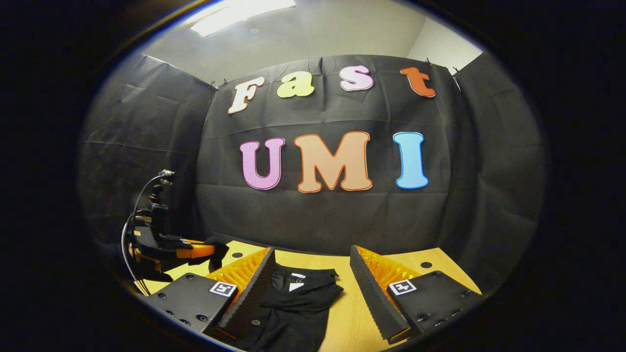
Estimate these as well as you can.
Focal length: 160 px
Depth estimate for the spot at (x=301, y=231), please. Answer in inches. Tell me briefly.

About 31.0 inches.

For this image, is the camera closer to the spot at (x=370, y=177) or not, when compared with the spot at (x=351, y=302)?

no

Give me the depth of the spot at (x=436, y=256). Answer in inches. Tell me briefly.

19.8 inches, roughly.

